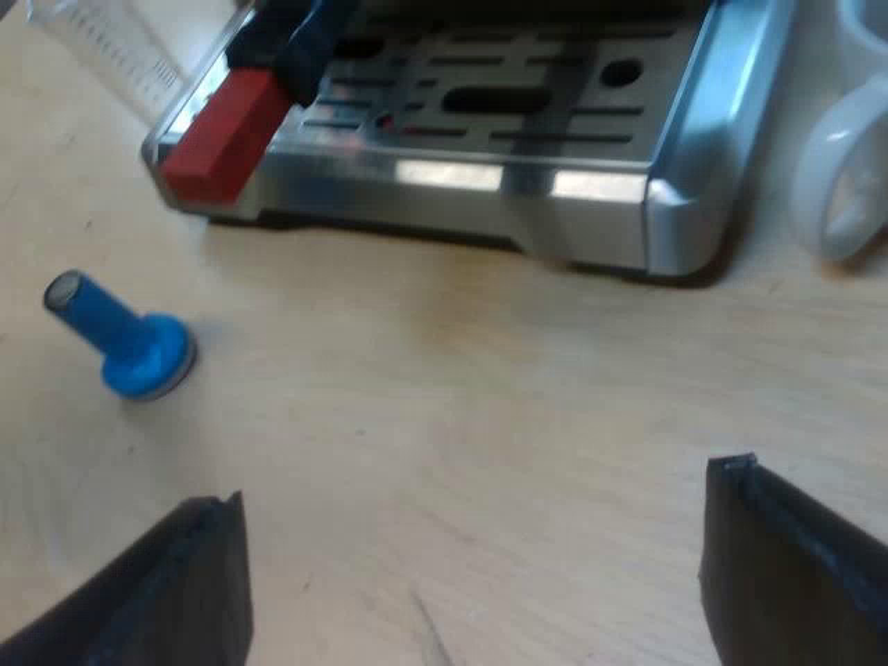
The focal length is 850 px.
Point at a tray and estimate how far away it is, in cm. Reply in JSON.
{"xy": [555, 179], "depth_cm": 35.7}
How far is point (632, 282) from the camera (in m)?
0.383
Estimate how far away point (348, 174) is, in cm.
41.2
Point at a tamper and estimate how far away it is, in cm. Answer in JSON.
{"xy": [133, 348], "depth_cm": 43.4}
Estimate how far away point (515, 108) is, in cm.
40.2
